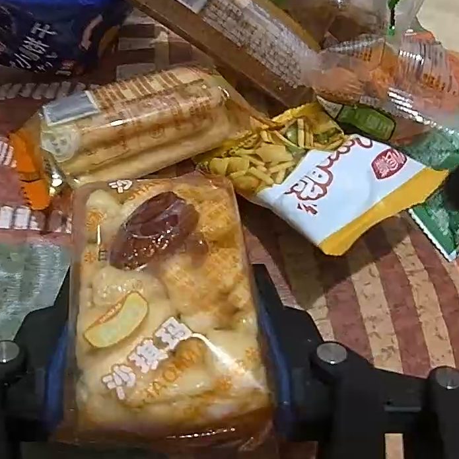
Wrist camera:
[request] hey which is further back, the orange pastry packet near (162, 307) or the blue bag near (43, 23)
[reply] the blue bag
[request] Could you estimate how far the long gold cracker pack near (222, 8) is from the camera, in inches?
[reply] 6.4 inches
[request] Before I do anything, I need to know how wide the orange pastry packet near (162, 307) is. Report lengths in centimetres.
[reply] 4.4 centimetres
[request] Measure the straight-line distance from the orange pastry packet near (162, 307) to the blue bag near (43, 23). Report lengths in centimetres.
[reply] 12.2 centimetres
